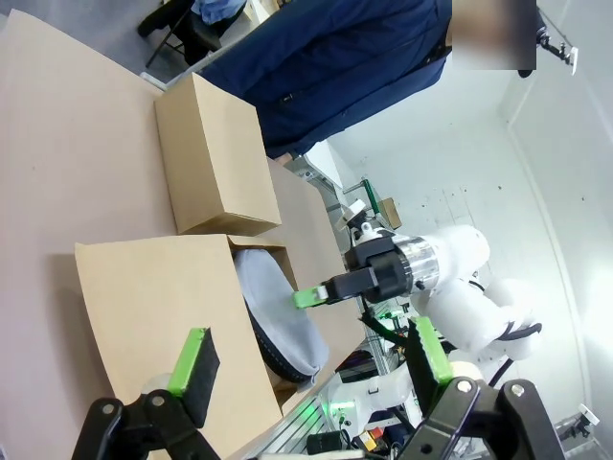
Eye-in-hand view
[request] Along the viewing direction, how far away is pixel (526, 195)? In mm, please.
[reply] Roughly 3185 millimeters from the viewpoint.
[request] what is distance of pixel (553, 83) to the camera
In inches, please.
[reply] Pixel (553, 83) sits about 95.5 inches away.
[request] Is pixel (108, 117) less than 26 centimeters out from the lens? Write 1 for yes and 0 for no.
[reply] 0
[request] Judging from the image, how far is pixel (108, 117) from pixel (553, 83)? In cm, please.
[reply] Approximately 349.3 centimeters.
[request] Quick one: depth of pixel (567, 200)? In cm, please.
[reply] Its depth is about 271.9 centimeters.
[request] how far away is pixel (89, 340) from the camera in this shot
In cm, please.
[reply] Estimated at 28.0 centimeters.
